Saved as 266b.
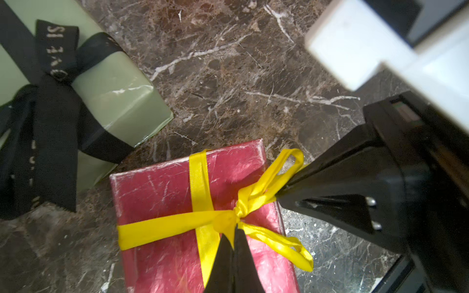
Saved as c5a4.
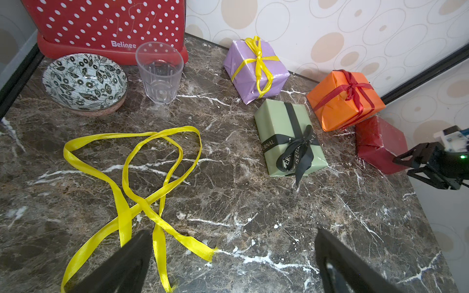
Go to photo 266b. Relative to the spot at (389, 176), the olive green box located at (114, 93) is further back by 6.5 cm.
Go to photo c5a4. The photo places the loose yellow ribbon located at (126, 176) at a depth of 28.9 cm.
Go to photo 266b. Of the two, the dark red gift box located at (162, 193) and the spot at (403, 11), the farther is the dark red gift box located at (162, 193).
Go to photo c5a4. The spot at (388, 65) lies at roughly 63.1 cm from the camera.
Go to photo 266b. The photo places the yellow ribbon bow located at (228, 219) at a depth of 12.6 cm.
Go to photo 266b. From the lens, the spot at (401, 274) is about 21.8 cm away.
